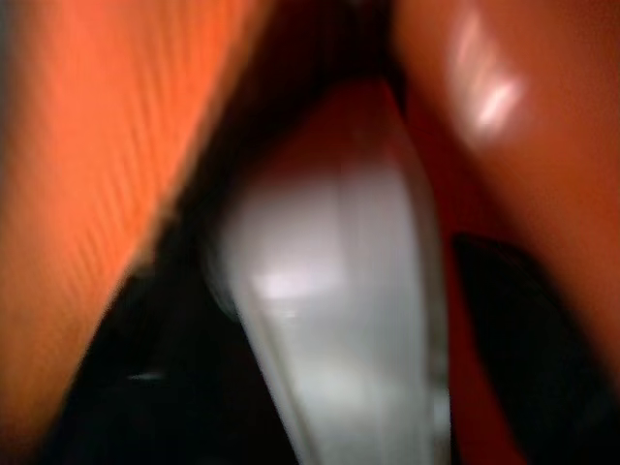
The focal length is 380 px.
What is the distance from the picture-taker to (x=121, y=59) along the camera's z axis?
6.9cm

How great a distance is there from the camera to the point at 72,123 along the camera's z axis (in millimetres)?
58

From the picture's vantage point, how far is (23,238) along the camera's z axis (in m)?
0.060

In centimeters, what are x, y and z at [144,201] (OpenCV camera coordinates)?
(-2.5, -0.5, 5.9)

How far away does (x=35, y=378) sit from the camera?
68 mm

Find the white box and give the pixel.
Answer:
[329,292]

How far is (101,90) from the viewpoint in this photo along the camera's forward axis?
0.217ft

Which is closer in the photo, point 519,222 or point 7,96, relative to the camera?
point 7,96

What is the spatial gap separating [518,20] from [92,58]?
0.056 m

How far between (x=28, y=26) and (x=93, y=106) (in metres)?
0.015

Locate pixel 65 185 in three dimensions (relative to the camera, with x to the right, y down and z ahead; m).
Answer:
(-0.037, -0.007, 0.057)

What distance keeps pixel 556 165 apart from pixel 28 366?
0.285 ft

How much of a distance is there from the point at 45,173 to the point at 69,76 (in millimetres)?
16

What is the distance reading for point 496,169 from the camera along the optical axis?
0.223ft

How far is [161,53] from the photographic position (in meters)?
0.048

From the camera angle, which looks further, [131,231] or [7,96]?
[131,231]

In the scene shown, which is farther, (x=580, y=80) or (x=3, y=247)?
(x=3, y=247)

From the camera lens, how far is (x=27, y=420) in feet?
0.225
